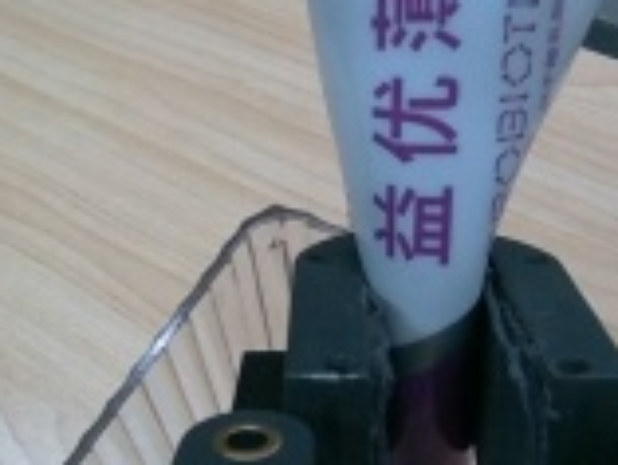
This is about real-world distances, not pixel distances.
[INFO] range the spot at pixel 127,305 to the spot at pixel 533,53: 8.6 inches
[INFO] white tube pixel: 454,17
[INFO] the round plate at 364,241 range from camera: Not visible
